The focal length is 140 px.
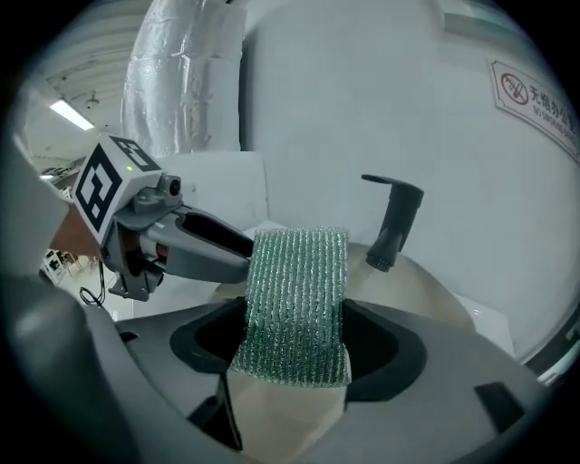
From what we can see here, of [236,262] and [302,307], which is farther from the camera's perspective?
[236,262]

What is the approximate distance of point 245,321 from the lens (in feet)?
0.26

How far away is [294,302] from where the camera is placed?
0.08m

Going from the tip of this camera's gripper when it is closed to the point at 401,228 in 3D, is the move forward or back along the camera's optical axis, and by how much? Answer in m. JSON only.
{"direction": "forward", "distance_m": 0.038}

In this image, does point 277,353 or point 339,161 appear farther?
point 339,161

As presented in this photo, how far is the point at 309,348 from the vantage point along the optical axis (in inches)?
2.68

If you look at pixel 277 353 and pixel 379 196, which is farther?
pixel 379 196

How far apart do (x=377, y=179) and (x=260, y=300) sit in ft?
0.47

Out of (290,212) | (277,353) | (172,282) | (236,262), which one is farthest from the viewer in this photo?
(290,212)

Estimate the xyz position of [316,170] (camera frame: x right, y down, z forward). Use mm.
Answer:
(66, -156, 332)

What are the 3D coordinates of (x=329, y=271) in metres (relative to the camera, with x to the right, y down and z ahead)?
(0.027, 0.028, 0.091)

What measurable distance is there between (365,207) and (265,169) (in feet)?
1.09

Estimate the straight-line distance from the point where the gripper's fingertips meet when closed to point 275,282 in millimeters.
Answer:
22

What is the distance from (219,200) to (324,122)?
34.4 centimetres

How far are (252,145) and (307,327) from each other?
538 millimetres

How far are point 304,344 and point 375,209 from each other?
0.943 feet

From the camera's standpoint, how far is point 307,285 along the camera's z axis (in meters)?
0.09

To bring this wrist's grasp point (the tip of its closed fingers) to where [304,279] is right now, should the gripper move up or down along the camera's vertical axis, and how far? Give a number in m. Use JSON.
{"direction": "up", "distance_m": 0.020}

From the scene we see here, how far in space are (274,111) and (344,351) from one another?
20.67 inches

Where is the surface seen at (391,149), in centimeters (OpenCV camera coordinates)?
(19.5, -16.1, 20.8)

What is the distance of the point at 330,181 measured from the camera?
1.048 ft

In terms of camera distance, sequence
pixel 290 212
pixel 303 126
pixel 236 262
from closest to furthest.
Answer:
1. pixel 236 262
2. pixel 303 126
3. pixel 290 212

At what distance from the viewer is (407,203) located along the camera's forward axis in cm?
13.3

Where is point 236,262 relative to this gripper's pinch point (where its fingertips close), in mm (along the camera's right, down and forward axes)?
(-43, -25, 10)

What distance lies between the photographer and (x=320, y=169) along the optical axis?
1.066ft

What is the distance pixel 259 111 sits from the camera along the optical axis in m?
0.37

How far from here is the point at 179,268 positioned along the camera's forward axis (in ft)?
0.29
